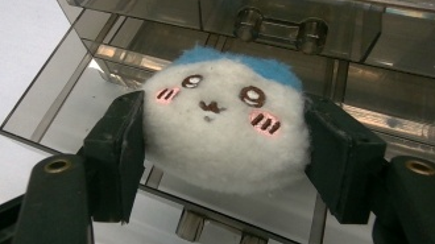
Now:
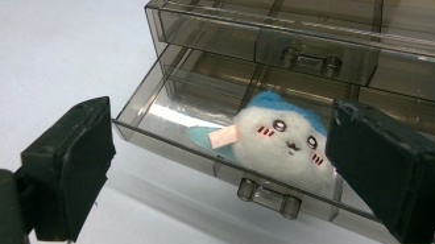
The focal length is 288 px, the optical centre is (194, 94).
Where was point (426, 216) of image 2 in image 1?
on the gripper
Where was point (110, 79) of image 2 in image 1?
[29, 56]
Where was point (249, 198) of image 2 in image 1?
[193, 239]
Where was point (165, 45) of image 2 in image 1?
[79, 10]
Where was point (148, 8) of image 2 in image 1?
out of view
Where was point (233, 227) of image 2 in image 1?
out of view
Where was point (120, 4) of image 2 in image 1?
out of view
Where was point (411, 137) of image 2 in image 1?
on the gripper
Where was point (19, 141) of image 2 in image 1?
out of view
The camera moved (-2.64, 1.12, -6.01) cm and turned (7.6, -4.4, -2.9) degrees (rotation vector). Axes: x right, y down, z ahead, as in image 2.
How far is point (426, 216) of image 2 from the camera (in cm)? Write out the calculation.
In image 1: it moves with the camera, so can't triangulate
Estimated depth ≈ 6.6 cm
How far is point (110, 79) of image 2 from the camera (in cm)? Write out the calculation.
In image 1: (29, 56)
Lens distortion: small
With the camera's turn undone = (29, 56) rotated by (-7.6, 4.4, 2.9) degrees = (60, 88)
Shift in x = 60 − 110 = -50 px
Pixels from centre = 60 − 194 = -134 px
Depth = (focal length × move right − pixels from centre × move ahead) / shift = (288 × (-2.64) − (-134) × (-6.01)) / (-50) = (-760.32 − 805.34) / (-50) = -1565.66 / (-50) = 31.3 cm
